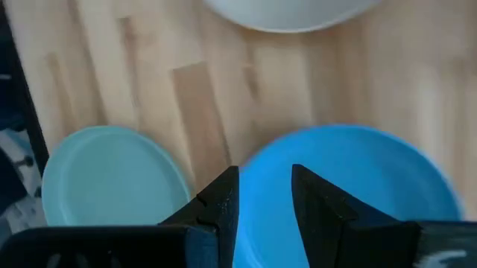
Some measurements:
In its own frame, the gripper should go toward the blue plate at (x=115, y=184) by 6 inches left and 4 inches down.
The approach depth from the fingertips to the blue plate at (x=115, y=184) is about 6 inches.
